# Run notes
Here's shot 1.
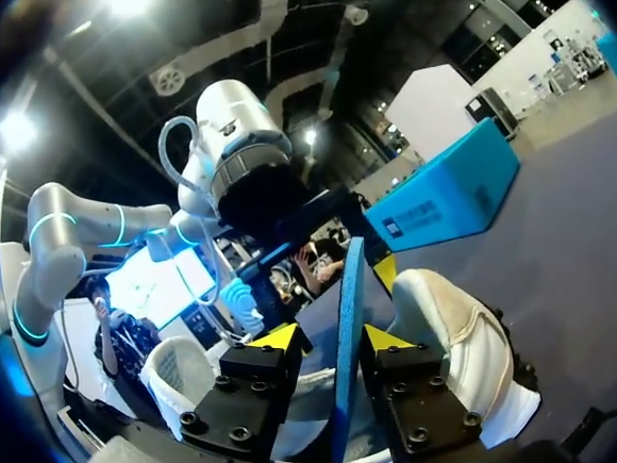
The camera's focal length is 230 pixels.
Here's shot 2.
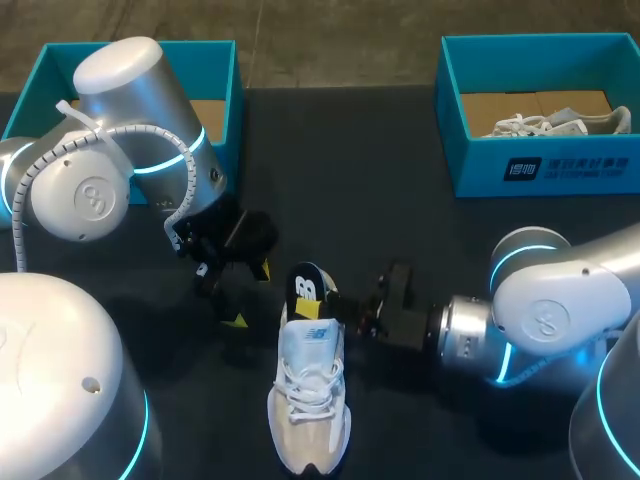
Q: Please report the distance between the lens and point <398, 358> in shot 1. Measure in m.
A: Approximately 0.07 metres.
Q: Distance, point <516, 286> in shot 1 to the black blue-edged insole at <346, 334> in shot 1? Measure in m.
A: They're about 0.20 metres apart.
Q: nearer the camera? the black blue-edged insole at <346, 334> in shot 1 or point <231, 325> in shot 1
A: The black blue-edged insole at <346, 334> in shot 1 is nearer the lens.
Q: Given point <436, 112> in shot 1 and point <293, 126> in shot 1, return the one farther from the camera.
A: Point <293, 126> in shot 1 is further.
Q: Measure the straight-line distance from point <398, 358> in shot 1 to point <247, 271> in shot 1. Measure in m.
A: About 0.16 metres apart.
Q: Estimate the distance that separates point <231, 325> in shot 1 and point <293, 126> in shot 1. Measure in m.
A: I'd say 6.18 metres.
